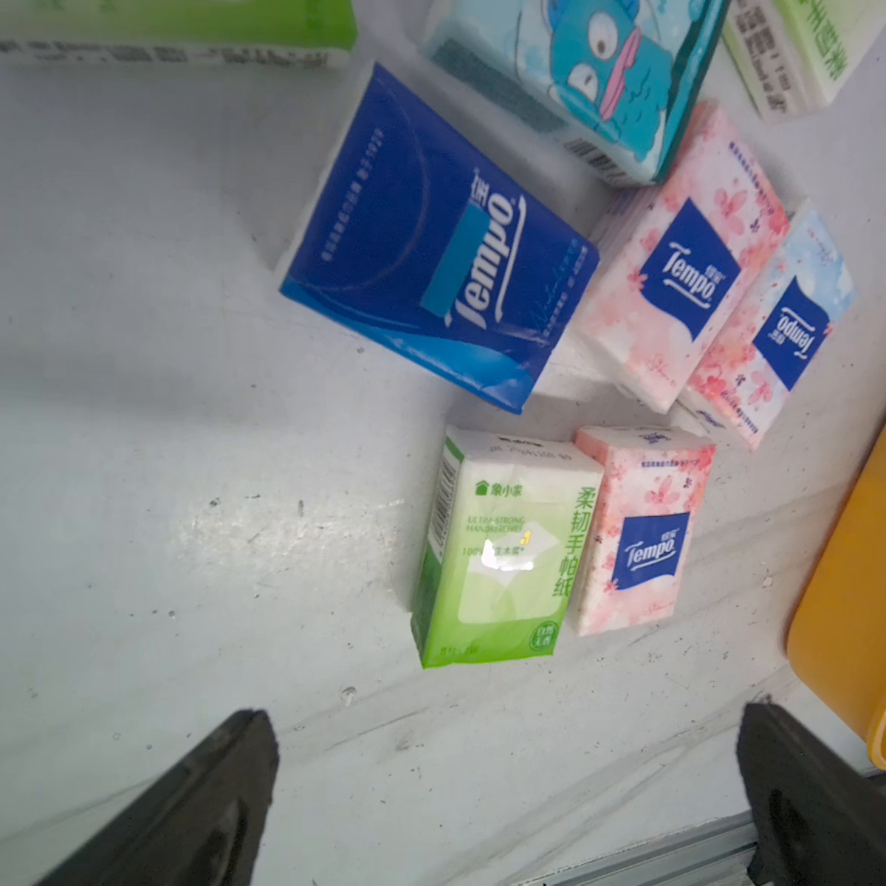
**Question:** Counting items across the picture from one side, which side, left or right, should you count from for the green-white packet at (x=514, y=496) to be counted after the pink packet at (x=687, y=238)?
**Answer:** right

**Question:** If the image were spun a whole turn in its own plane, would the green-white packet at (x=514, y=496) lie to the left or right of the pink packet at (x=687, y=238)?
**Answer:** left

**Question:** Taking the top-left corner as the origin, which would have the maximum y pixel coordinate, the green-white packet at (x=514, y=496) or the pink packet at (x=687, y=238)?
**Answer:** the green-white packet

